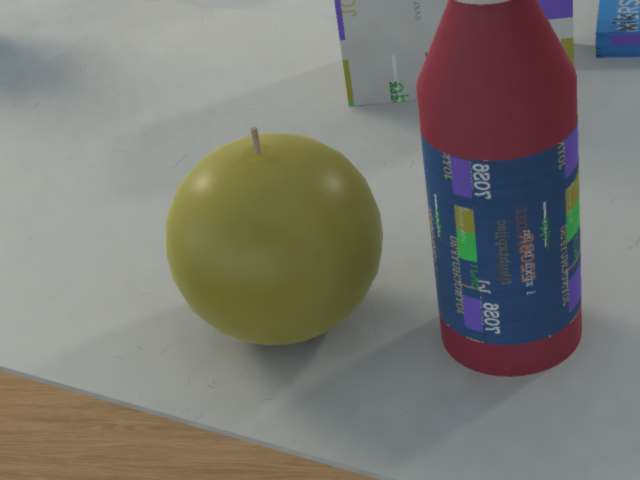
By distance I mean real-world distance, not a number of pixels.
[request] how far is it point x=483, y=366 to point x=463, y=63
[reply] 12.0 cm.
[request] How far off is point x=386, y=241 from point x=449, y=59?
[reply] 15.1 cm.
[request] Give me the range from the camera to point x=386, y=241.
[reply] 53.5 cm.
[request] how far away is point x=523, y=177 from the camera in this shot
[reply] 40.6 cm.
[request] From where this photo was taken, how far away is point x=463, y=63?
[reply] 39.4 cm.
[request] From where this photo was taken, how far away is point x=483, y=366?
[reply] 45.5 cm.
